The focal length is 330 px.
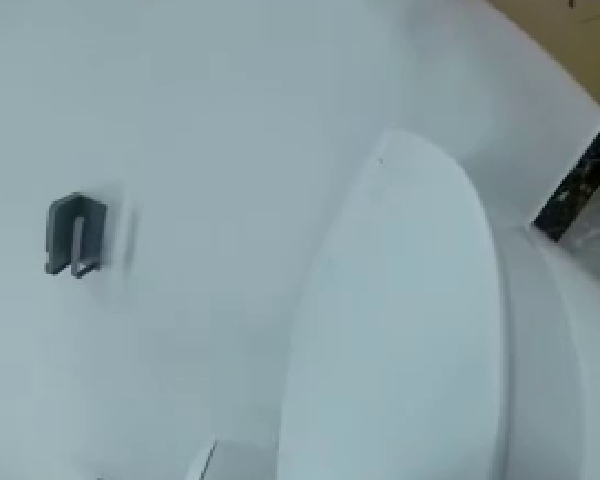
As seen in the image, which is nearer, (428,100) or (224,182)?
(428,100)

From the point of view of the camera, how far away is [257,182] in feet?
2.585

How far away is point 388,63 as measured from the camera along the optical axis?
676mm

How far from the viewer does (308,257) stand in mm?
819

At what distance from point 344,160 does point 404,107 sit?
0.161 meters

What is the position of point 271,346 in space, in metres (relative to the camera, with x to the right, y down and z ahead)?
(-0.086, 0.271, 0.910)

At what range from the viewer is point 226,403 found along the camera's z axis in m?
0.997

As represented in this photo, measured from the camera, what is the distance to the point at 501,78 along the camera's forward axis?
635mm

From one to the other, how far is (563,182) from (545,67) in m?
0.268

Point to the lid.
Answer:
[390, 372]

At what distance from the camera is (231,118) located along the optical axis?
76.0 cm

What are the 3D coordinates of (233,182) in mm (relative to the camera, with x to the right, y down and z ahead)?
(-141, -122, 796)

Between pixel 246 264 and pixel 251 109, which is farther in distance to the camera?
pixel 246 264

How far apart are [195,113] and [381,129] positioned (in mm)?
376

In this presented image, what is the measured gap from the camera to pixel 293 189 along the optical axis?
2.558 ft

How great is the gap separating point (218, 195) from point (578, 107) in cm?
81.4

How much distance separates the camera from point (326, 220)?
0.787m
